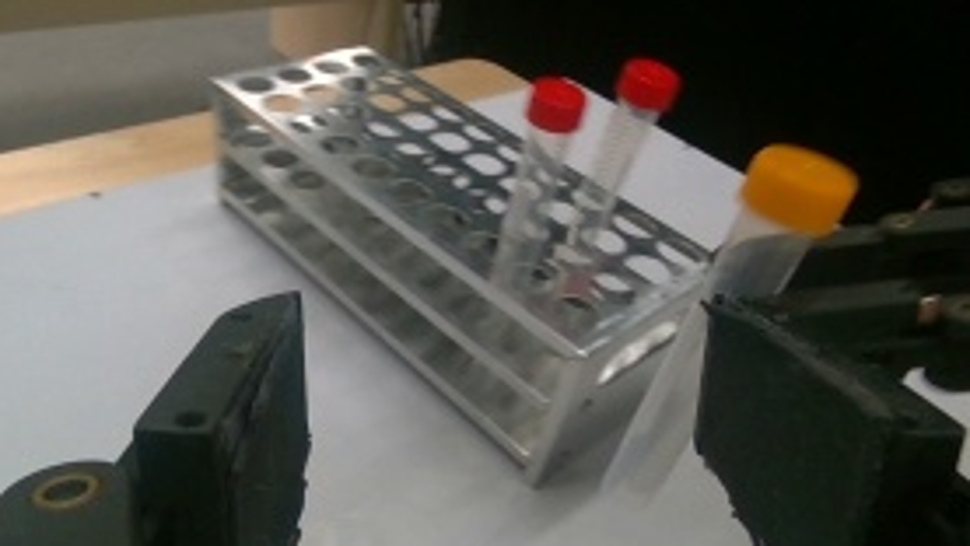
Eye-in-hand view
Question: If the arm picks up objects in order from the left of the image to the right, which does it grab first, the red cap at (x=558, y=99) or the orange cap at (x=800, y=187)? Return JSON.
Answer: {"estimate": "the red cap"}

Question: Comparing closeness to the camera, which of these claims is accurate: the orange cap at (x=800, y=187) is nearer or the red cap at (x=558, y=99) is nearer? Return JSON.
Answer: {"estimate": "the orange cap is nearer"}

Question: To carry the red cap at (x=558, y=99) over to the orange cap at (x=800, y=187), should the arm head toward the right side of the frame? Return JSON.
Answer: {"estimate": "yes"}

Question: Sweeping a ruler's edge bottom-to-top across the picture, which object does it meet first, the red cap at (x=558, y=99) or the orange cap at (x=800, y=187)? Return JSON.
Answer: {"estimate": "the orange cap"}

